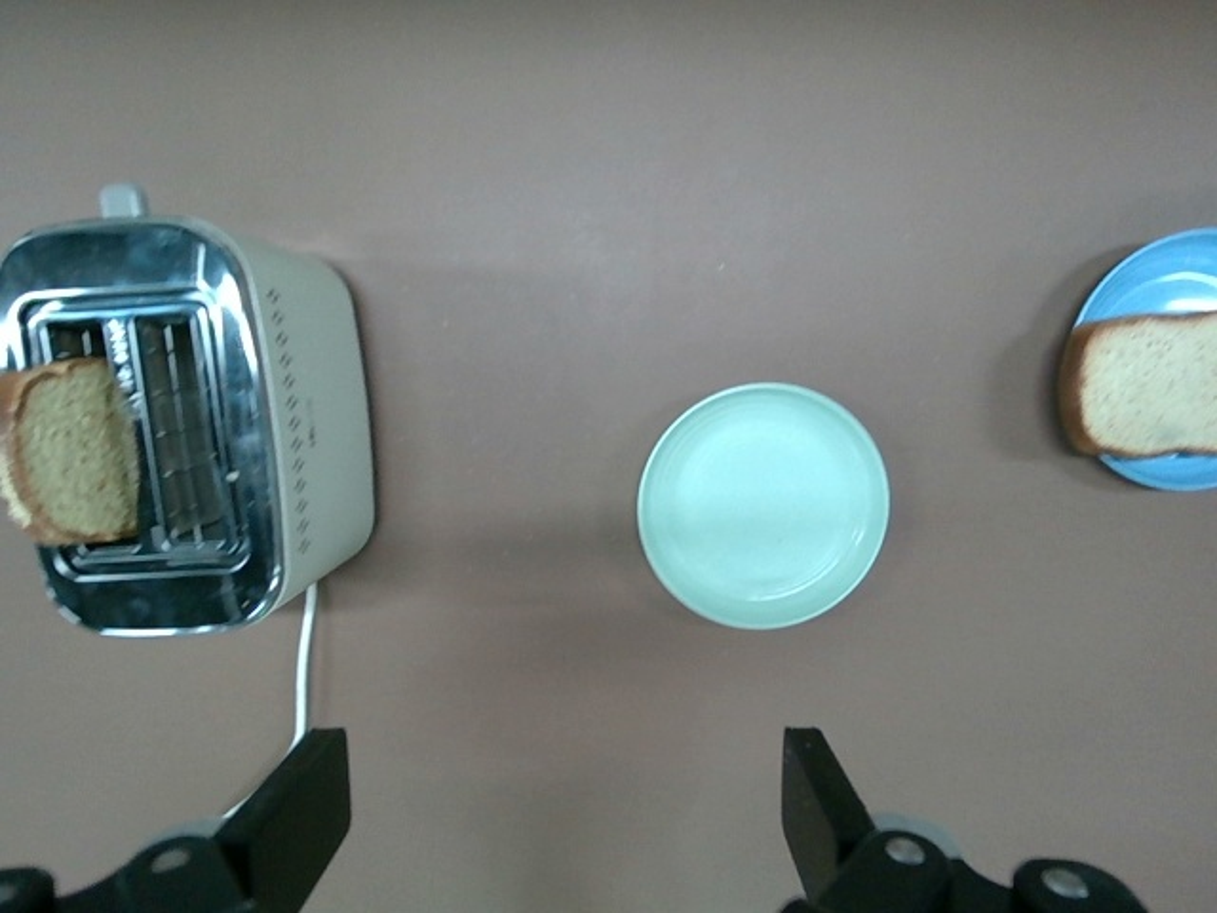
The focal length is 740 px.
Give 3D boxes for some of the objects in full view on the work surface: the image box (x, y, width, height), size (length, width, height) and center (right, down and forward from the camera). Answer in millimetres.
- mint green plate: [637, 384, 253, 246], [196, 195, 16], [125, 41, 601] mm

